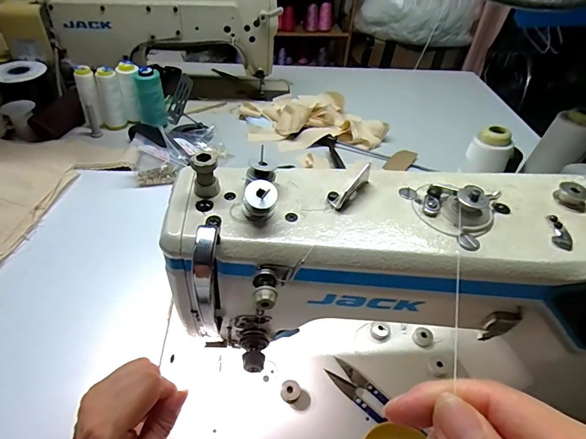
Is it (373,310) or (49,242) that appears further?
(49,242)

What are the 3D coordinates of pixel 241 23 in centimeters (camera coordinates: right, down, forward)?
(-10.1, -38.0, 73.9)

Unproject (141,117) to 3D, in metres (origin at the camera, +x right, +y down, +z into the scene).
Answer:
(-0.300, -0.201, 0.736)

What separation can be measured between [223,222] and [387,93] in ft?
2.997

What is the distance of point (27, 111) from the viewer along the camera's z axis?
0.715 metres

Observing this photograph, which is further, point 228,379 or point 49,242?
point 49,242

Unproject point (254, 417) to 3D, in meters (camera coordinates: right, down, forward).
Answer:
(-0.038, 0.195, 0.370)

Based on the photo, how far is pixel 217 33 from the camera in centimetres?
75.0

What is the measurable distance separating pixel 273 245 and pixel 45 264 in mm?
425

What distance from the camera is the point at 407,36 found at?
1440 millimetres

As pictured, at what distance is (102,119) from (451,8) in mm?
1310

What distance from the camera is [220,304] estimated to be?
0.915 feet

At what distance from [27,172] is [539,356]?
2.404ft

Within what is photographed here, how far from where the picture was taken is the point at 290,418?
1.215 ft

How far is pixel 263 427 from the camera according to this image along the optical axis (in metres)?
0.364

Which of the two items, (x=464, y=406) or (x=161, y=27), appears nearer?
(x=464, y=406)

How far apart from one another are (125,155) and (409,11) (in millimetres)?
1216

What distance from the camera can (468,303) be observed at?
25.9 centimetres

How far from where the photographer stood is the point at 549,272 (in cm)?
24.0

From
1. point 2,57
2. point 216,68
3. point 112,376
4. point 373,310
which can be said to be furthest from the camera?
point 216,68

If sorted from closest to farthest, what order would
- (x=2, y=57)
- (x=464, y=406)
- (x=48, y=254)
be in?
1. (x=464, y=406)
2. (x=48, y=254)
3. (x=2, y=57)

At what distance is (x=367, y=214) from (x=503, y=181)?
11.4 cm

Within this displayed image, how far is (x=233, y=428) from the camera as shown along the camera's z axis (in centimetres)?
36.3
